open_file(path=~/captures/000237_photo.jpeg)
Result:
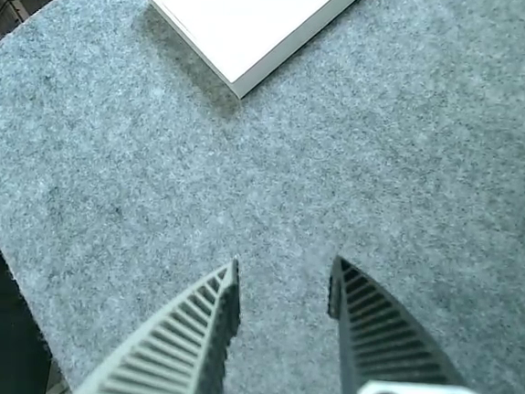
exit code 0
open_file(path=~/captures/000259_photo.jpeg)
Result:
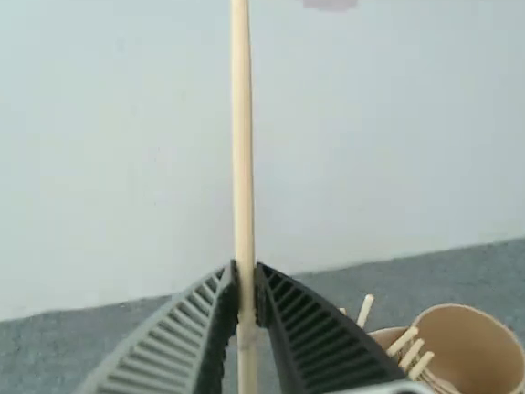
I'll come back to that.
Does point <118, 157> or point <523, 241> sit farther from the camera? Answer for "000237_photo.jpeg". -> Point <118, 157> is the more distant one.
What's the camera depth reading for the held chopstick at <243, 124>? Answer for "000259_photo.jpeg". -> Close to 12.8 cm.
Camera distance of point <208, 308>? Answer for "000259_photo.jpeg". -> It's 10.2 cm away.
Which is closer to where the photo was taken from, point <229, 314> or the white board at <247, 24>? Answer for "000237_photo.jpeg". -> Point <229, 314> is the nearer one.
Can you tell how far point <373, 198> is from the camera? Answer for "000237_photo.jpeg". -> About 23.0 cm from the camera.
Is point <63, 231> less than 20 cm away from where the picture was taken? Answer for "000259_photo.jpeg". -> no
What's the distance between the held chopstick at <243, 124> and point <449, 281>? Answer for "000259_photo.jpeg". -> My estimate is 56.8 cm.
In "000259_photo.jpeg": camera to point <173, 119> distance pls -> 40.2 cm.
